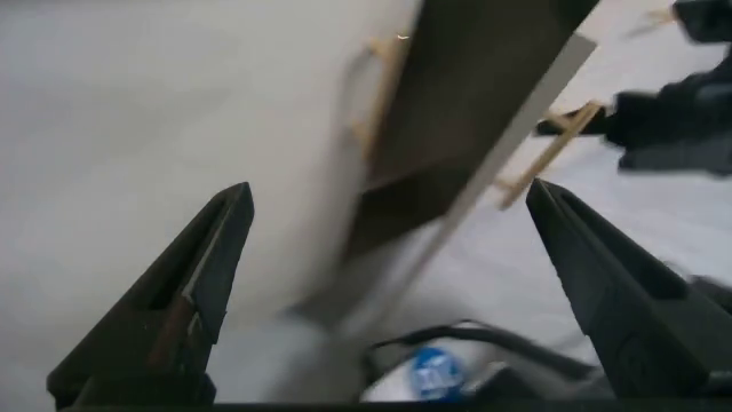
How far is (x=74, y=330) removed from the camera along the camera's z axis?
0.380m

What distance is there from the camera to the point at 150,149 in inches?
10.28

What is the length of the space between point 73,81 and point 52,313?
0.256 meters

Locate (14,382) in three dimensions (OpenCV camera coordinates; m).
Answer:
(-0.373, 0.183, 0.386)

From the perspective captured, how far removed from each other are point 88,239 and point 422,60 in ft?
1.095

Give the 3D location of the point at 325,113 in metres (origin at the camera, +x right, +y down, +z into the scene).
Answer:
(-0.038, -0.090, 0.348)

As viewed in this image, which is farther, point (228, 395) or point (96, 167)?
point (228, 395)

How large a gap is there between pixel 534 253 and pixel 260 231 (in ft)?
3.080

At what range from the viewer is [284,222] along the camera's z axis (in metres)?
0.471

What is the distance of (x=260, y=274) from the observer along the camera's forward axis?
0.567 meters

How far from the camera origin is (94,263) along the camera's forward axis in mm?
320

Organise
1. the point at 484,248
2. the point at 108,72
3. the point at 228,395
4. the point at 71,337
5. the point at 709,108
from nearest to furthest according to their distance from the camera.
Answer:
the point at 108,72
the point at 709,108
the point at 71,337
the point at 228,395
the point at 484,248

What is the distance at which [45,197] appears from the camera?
241 mm

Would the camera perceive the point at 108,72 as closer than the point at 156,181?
Yes

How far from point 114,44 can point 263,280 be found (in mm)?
456

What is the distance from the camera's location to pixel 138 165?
0.266 m

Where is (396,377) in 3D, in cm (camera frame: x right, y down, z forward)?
(4.8, 26.5, 58.5)

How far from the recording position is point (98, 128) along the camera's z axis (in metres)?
0.225

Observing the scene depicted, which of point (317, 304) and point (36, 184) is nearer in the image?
point (36, 184)

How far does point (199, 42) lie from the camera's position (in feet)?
0.723

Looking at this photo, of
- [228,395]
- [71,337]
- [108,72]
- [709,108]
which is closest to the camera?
[108,72]

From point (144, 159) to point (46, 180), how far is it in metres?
0.058
